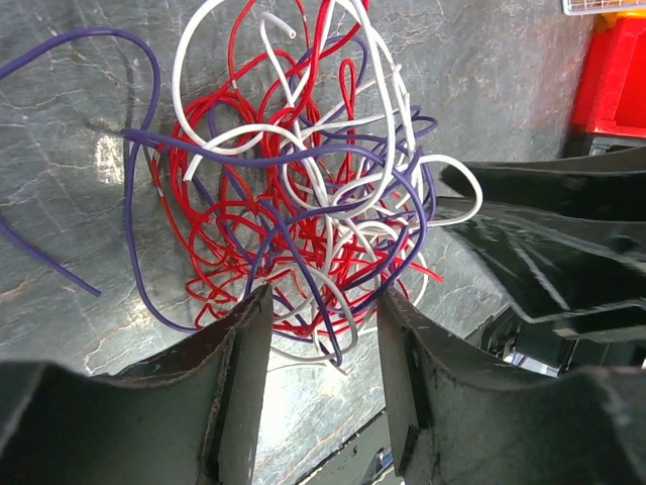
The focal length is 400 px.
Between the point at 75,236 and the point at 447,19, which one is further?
the point at 447,19

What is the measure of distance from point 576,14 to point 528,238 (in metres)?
0.320

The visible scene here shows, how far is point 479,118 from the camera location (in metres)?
0.306

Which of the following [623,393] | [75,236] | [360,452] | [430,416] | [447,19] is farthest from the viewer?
[360,452]

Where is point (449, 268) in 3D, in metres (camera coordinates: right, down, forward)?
(0.103, 0.021, 0.339)

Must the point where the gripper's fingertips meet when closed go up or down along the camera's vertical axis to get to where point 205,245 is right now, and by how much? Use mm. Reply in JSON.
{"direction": "up", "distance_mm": 19}

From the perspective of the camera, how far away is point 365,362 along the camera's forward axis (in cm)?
27.9

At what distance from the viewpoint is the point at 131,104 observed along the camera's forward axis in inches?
5.01

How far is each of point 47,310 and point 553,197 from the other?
0.213 meters

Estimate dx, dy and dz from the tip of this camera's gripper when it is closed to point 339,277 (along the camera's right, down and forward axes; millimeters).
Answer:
(7, -6, 10)

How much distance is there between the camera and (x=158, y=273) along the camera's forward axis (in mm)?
150

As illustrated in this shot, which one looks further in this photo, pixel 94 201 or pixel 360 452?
pixel 360 452

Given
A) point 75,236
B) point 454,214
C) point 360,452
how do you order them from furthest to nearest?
1. point 360,452
2. point 454,214
3. point 75,236

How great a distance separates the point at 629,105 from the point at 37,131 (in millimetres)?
582

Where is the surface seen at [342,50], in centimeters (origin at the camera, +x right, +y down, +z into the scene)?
(0.6, -9.1, 18.6)

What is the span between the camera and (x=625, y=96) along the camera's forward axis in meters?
0.465

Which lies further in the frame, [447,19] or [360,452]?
[360,452]

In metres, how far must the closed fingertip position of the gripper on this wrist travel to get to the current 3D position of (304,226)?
0.031

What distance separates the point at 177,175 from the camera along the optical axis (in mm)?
141

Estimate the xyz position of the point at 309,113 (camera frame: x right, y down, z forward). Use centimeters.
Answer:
(-0.9, -5.8, 17.8)

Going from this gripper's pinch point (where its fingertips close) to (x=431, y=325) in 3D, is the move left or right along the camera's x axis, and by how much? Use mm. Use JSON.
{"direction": "right", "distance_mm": 29}

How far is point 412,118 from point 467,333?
0.885 feet

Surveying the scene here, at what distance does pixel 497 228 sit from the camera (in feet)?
0.590

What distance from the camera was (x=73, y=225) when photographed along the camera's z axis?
124 mm

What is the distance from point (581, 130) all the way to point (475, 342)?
11.28 inches

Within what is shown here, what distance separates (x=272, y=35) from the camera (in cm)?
15.7

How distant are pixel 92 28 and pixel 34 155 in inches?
1.59
